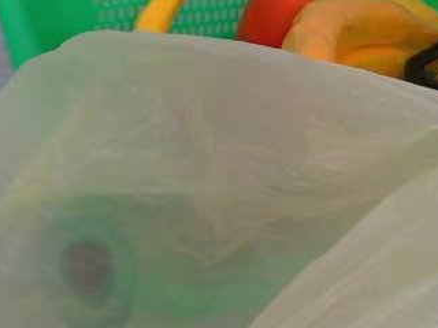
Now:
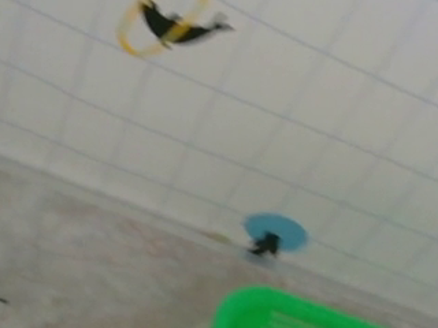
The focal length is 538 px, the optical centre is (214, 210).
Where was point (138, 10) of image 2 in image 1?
out of view
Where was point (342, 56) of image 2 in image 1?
out of view
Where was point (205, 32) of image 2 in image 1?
out of view
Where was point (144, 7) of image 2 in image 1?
out of view
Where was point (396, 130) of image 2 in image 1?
out of view
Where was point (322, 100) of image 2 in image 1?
out of view
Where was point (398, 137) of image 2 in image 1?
out of view
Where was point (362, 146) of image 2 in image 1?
out of view
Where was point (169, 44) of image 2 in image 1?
out of view
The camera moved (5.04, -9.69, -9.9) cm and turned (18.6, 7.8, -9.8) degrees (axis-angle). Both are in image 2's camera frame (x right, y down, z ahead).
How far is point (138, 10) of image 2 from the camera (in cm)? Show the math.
Same point in image 1: out of view, so can't triangulate
Depth by eye ≈ 54.1 cm
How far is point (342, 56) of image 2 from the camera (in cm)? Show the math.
Same point in image 1: out of view, so can't triangulate
Depth by eye ≈ 55.4 cm
